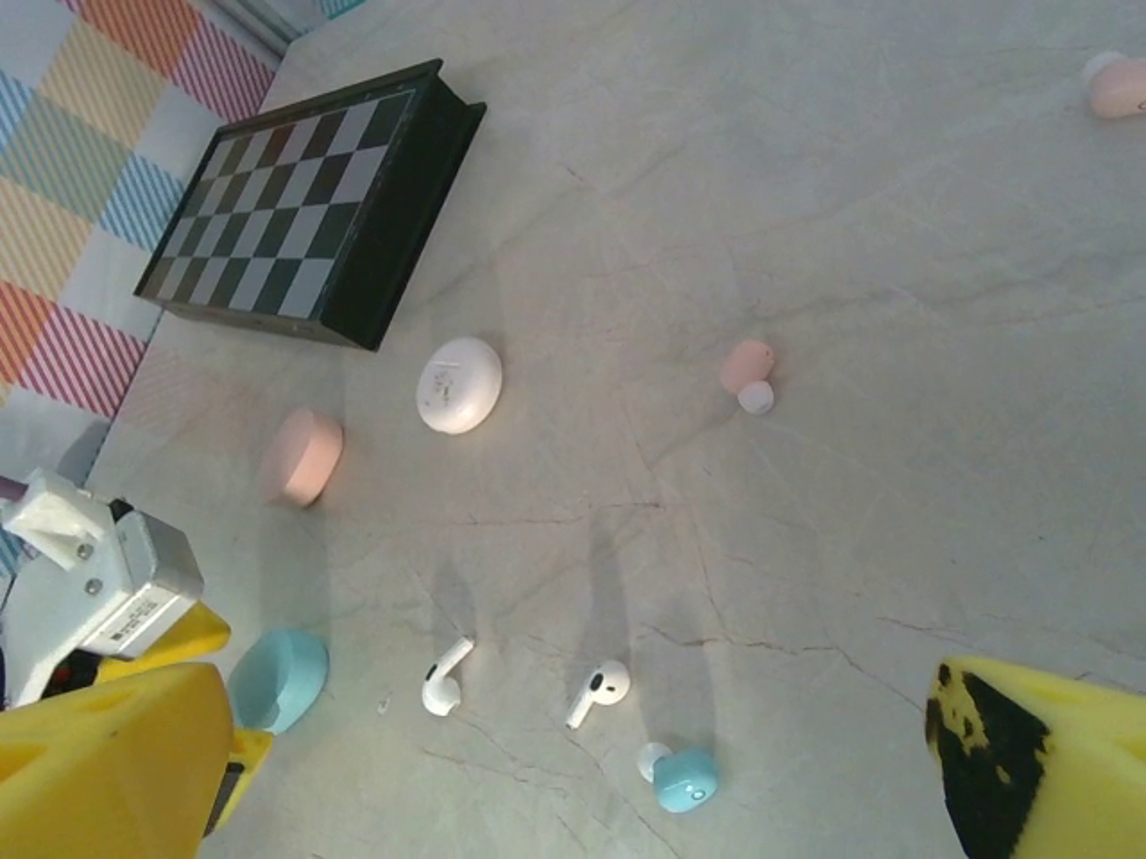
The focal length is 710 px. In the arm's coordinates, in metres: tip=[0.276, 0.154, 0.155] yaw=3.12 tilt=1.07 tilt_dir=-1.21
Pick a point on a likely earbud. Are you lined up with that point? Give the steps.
Likely earbud: pixel (606, 684)
Where the gripper would land, going straight down: (869, 753)
Error right in the picture ≈ -0.084 m
Error up in the picture ≈ 0.026 m
Picture right, in the arm's axes = (cos(yaw), sin(yaw)) = (cos(3.12), sin(3.12)) = (-1.000, 0.022)
Picture up, in the arm's axes = (-sin(yaw), cos(yaw)) = (-0.022, -1.000)
Move = error right × picture right + error up × picture up = -0.084 × (-1.000, 0.022) + 0.026 × (-0.022, -1.000) = (0.083, -0.028) m
New position = tip + move = (0.276, 0.154) + (0.083, -0.028) = (0.359, 0.126) m
Distance to move = √(0.083² + (-0.028)²) = 0.088 m
Lined up (within 0.02 m)? 0.088 ≥ 0.02, so no
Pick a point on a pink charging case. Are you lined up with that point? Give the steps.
Pink charging case: pixel (299, 460)
Where the gripper would land, going straight down: (869, 753)
Error right in the picture ≈ -0.269 m
Error up in the picture ≈ 0.160 m
Picture right, in the arm's axes = (cos(yaw), sin(yaw)) = (cos(3.12), sin(3.12)) = (-1.000, 0.022)
Picture up, in the arm's axes = (-sin(yaw), cos(yaw)) = (-0.022, -1.000)
Move = error right × picture right + error up × picture up = -0.269 × (-1.000, 0.022) + 0.160 × (-0.022, -1.000) = (0.265, -0.166) m
New position = tip + move = (0.276, 0.154) + (0.265, -0.166) = (0.541, -0.012) m
Distance to move = √(0.265² + (-0.166)²) = 0.313 m
Lined up (within 0.02 m)? 0.313 ≥ 0.02, so no
